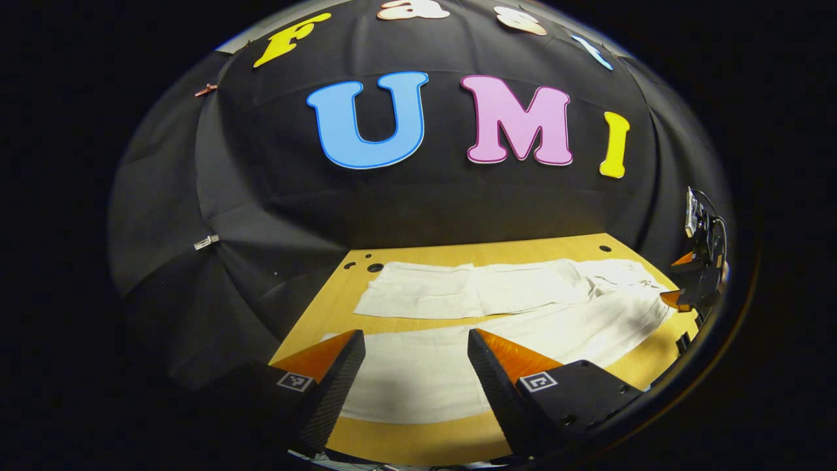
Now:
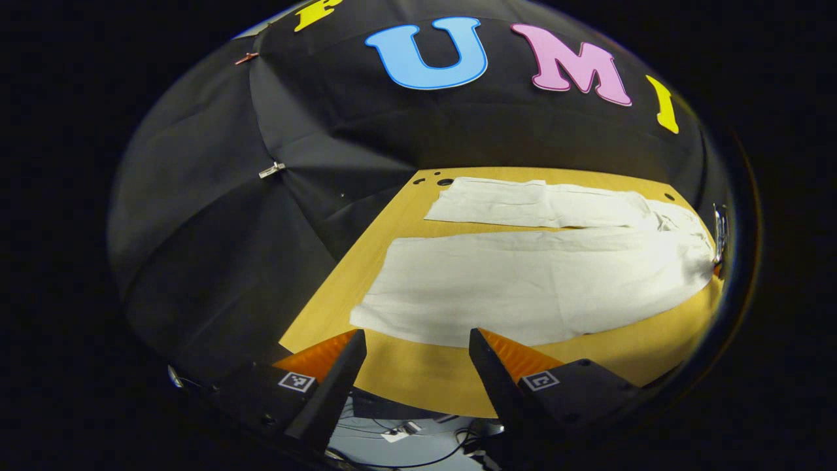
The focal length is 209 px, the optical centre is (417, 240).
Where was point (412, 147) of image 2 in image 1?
[343, 227]
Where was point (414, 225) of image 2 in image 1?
[344, 319]
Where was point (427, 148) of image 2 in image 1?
[358, 229]
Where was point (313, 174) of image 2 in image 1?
[247, 249]
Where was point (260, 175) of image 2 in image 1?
[195, 247]
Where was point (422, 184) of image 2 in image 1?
[352, 269]
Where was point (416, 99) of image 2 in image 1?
[348, 178]
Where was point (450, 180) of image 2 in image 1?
[380, 266]
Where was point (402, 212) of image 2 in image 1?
[331, 302]
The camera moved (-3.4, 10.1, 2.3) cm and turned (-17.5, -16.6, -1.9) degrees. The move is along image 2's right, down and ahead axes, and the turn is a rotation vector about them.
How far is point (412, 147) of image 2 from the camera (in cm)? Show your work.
Same point in image 1: (343, 227)
Lens distortion: too large to triangulate
Depth ≈ 67.5 cm
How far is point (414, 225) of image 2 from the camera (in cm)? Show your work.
Same point in image 1: (344, 319)
Lens distortion: too large to triangulate
Depth ≈ 50.1 cm
